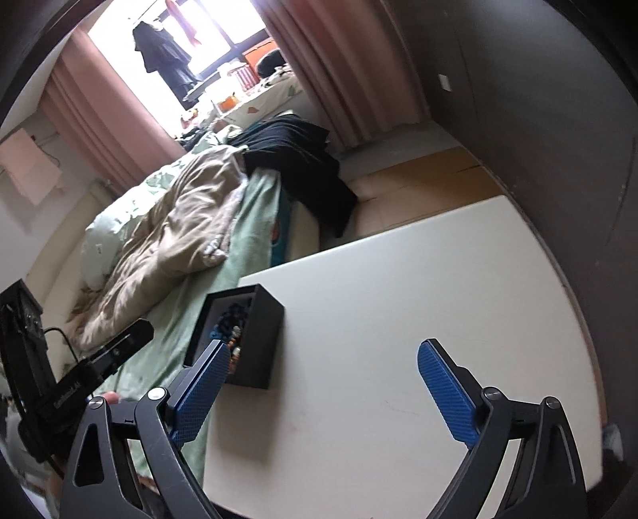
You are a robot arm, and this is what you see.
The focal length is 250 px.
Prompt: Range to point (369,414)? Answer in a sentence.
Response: I'd say 20.0 cm.

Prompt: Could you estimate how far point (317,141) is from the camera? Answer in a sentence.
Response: Its depth is about 105.0 cm.

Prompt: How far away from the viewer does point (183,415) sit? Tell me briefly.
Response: Around 6.3 cm.

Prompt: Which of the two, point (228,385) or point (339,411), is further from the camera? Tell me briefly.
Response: Farther: point (228,385)

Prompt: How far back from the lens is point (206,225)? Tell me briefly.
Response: 56.8 cm or so.

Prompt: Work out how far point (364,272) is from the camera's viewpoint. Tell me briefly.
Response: About 30.2 cm.

